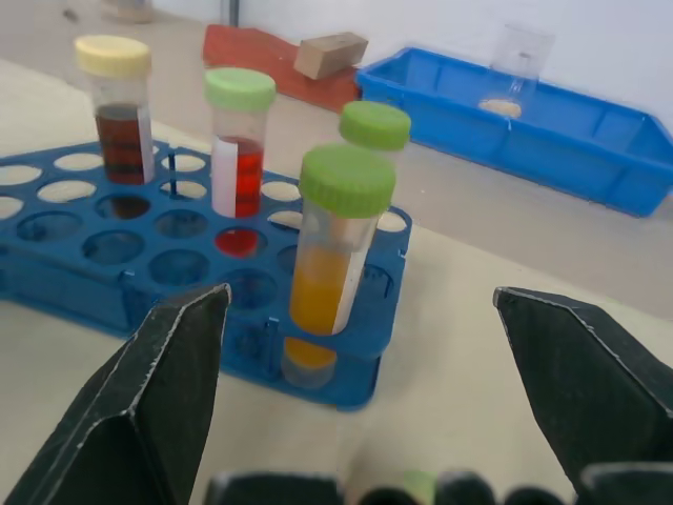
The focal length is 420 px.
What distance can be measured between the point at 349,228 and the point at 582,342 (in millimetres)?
87

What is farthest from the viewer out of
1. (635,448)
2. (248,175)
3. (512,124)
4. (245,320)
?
(512,124)

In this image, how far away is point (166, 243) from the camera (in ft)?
0.674

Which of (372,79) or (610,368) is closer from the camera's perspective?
(610,368)

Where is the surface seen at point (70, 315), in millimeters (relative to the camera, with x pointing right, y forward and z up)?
(-133, 210, -33)

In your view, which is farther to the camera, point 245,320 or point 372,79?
point 372,79

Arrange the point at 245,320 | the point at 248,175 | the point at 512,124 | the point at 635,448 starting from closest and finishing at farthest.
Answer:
the point at 635,448
the point at 245,320
the point at 248,175
the point at 512,124

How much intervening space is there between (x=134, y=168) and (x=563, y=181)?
39.6 cm

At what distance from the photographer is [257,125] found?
206mm

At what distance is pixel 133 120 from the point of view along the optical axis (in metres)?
0.220

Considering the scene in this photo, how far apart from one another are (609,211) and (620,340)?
0.445 metres

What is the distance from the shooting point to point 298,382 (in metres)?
0.201

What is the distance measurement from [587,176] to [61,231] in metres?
0.443

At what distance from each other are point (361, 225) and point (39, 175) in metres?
0.210

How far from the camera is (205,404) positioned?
7.9 centimetres

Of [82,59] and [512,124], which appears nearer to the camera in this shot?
[82,59]

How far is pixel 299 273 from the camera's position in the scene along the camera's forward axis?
16.9cm

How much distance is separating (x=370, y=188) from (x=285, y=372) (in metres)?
0.105

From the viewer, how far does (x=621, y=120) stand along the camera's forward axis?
54.0cm

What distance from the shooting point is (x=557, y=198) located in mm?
436

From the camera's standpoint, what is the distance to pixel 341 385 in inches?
7.88

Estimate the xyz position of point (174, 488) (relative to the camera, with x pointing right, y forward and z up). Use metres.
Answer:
(-0.025, 0.064, -0.037)

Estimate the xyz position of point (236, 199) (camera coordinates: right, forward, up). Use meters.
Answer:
(-0.052, 0.226, 0.028)
